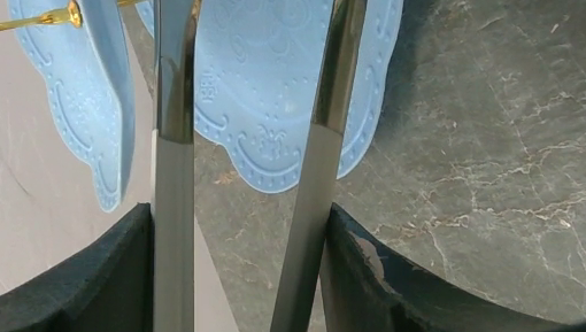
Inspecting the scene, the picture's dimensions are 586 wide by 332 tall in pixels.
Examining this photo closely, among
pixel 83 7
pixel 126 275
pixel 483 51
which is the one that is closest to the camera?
pixel 126 275

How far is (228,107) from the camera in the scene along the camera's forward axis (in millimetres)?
350

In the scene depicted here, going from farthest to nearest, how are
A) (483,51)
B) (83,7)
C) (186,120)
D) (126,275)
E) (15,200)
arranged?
(15,200) → (483,51) → (83,7) → (186,120) → (126,275)

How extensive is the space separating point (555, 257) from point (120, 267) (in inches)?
6.81

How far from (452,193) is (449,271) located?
0.148 feet

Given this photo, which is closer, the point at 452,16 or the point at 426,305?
the point at 426,305

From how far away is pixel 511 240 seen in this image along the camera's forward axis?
0.216 m

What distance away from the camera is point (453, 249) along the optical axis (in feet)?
0.805

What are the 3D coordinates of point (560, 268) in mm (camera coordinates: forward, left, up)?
(204, -103, -39)

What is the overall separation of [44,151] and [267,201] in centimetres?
28.7

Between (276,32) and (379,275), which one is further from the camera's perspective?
(276,32)

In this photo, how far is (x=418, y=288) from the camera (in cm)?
8.7

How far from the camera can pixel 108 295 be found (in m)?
0.084

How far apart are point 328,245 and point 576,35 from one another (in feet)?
0.357

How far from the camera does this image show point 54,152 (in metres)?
0.522

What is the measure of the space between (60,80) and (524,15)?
255mm

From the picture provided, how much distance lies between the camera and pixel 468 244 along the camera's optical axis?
23.6 centimetres

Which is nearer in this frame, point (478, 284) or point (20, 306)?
point (20, 306)

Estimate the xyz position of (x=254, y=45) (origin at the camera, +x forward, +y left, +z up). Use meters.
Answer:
(0.303, 0.024, 0.074)

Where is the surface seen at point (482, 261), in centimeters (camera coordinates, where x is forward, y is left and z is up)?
(23.4, -8.4, -4.3)

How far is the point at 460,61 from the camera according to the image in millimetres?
201

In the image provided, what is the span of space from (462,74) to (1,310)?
0.182 meters

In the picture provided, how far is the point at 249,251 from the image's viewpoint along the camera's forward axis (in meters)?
0.445
